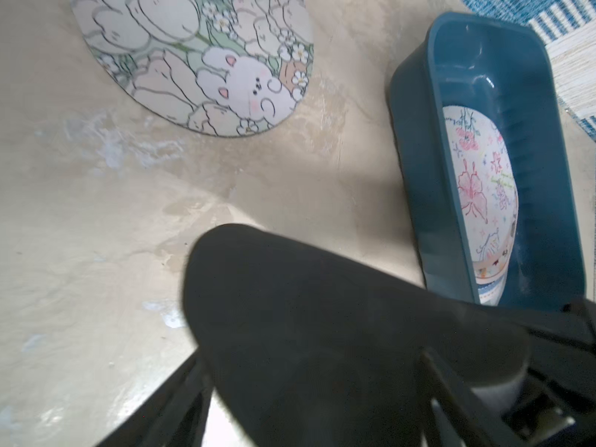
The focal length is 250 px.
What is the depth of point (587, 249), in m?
0.525
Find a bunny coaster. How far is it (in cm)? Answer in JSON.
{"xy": [207, 66], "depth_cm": 19.1}
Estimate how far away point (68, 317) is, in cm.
14.9
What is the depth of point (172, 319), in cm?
17.3
